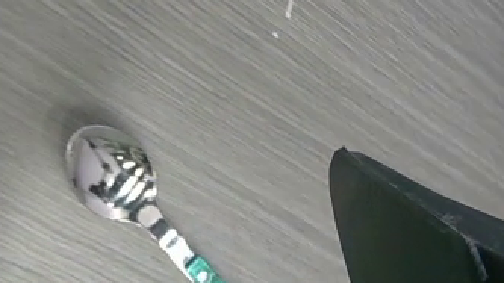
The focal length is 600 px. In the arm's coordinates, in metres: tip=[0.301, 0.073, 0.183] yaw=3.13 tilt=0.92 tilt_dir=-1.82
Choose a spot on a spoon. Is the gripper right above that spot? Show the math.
Spoon: pixel (108, 167)
Spot straight below the gripper: (64, 126)
Gap right in the picture ≈ 0.018 m
Gap up in the picture ≈ -0.020 m
Picture right, in the arm's axes = (cos(yaw), sin(yaw)) = (cos(3.13), sin(3.13)) = (-1.000, 0.012)
Picture up, in the arm's axes = (-sin(yaw), cos(yaw)) = (-0.012, -1.000)
Move = gap right * picture right + gap up * picture up = 0.018 * (-1.000, 0.012) + (-0.020) * (-0.012, -1.000) = (-0.018, 0.020) m
Target = tip + move = (0.301, 0.073) + (-0.018, 0.020) = (0.283, 0.093) m
Distance to move = sqrt((-0.018)^2 + 0.020^2) = 0.027 m
Lined up (within 0.02 m)? 0.027 >= 0.02, so no
